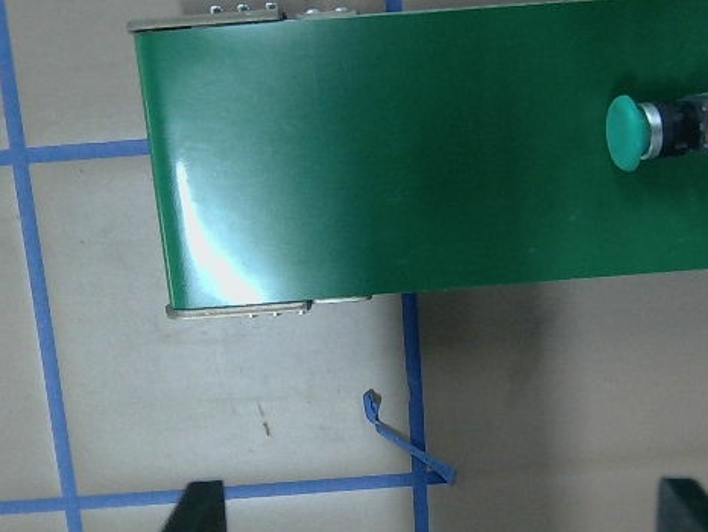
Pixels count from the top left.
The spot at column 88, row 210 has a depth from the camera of 456 mm.
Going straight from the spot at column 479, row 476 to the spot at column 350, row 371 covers 117 mm.
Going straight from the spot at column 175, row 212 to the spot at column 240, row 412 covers 166 mm.
